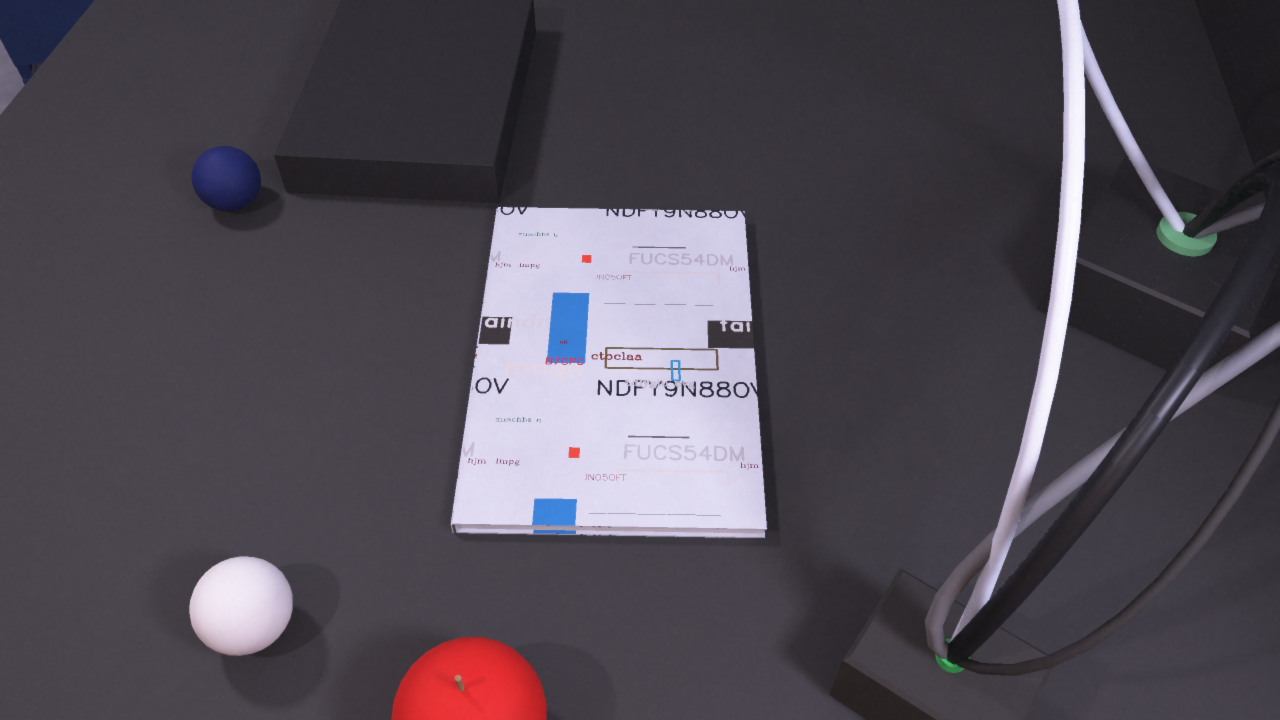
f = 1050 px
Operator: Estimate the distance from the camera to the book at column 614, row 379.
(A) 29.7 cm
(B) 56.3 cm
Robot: B
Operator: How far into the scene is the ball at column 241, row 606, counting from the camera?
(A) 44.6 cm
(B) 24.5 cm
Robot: A
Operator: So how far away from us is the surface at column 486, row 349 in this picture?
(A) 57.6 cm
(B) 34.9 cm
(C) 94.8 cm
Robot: A
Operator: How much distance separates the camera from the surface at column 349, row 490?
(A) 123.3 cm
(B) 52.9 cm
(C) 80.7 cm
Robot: B
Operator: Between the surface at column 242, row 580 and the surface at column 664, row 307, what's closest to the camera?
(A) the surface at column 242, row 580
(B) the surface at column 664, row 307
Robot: A
